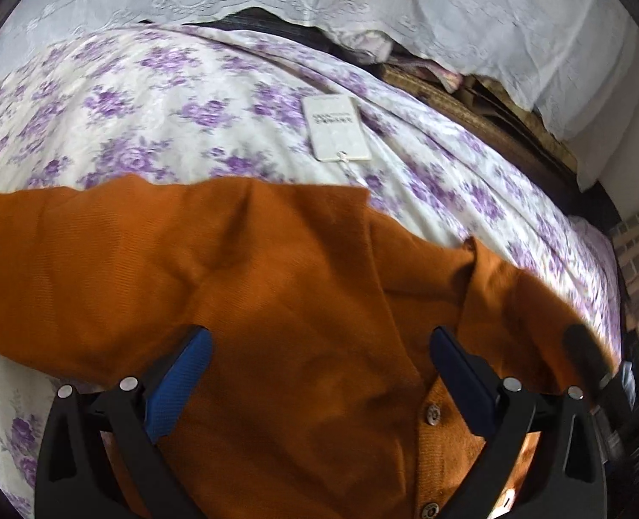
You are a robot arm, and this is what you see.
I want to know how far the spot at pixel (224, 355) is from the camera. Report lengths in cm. Approximately 10.3 cm
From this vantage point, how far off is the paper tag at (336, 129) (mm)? Approximately 214 mm
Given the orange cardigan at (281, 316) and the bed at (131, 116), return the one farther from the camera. The bed
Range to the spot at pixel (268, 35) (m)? Approximately 0.269 m
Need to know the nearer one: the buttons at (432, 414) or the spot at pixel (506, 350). The buttons at (432, 414)
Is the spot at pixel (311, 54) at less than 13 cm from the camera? No
